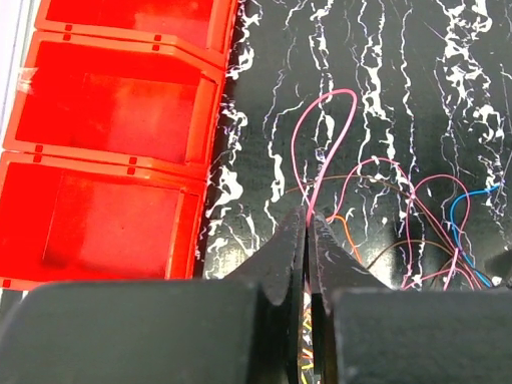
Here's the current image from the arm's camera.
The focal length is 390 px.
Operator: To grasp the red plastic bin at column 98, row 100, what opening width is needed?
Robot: Maybe 120 mm.
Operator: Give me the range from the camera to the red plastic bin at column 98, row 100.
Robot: It's 444 mm away.
